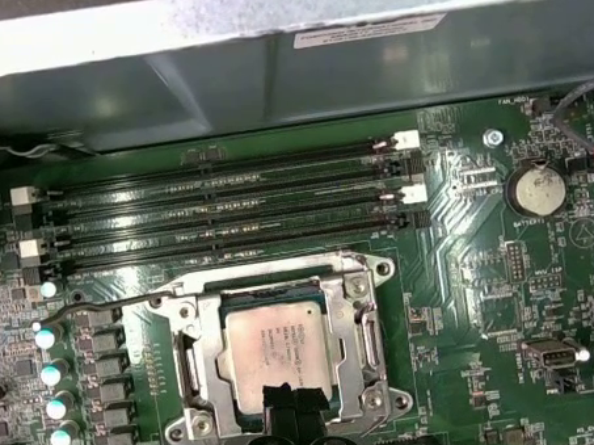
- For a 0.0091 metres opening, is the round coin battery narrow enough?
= No
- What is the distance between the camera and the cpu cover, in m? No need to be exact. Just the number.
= 0.21
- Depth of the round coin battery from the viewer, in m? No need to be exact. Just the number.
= 0.21
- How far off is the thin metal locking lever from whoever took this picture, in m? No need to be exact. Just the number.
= 0.21
